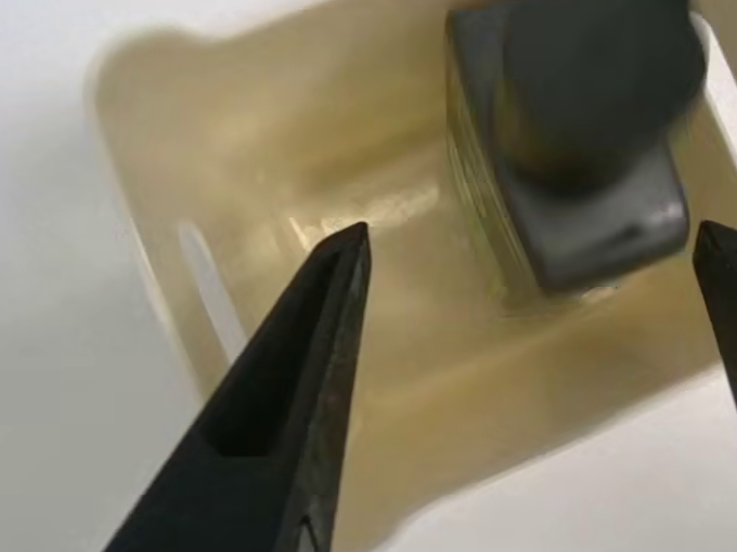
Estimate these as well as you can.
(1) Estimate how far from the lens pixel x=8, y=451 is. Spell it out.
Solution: twenty-six centimetres
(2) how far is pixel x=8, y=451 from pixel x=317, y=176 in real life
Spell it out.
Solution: fourteen centimetres
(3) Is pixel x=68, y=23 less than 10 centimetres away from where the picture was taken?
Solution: no
